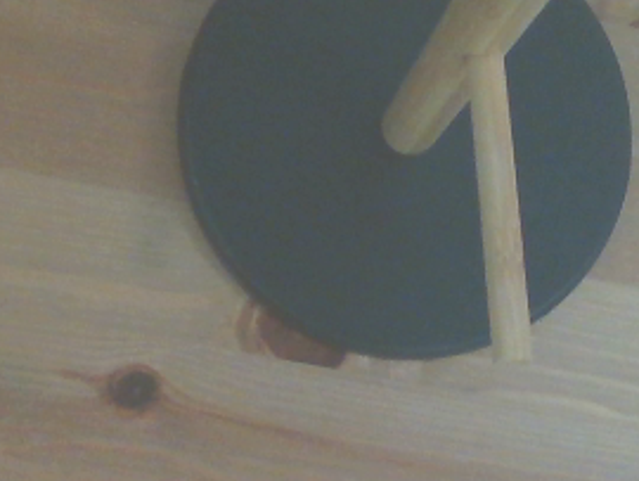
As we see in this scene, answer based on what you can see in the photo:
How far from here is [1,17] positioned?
49.8cm

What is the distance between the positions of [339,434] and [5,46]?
175 millimetres

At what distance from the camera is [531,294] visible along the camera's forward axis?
1.578 feet

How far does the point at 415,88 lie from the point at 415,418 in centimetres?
12.4

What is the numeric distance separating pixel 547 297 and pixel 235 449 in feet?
0.38

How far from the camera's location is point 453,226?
0.48m

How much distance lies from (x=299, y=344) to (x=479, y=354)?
0.06m

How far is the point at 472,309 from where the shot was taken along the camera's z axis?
1.577ft

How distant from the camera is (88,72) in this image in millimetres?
497

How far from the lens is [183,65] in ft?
1.64

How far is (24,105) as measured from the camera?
0.49m

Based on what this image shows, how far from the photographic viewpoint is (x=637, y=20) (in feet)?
1.68

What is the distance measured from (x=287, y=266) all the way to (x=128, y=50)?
95mm

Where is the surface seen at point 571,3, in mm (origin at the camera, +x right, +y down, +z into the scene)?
(88, -83, 496)

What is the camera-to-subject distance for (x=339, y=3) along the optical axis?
492 millimetres

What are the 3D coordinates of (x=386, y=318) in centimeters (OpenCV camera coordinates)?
(2.3, 2.6, 47.9)

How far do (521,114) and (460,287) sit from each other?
64 mm

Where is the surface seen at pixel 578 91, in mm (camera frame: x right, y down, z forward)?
(90, -52, 493)
